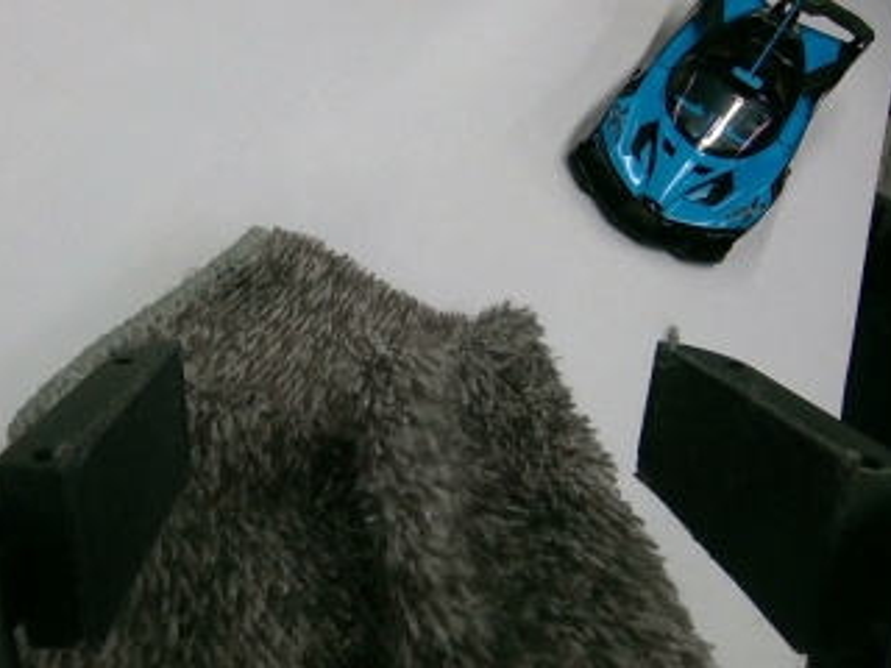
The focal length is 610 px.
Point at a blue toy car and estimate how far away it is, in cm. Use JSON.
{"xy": [680, 162], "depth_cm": 21.0}
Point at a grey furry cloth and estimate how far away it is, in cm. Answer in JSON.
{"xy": [405, 530], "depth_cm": 9.3}
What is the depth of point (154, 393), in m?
0.083
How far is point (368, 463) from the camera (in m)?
0.101
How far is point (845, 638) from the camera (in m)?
0.066
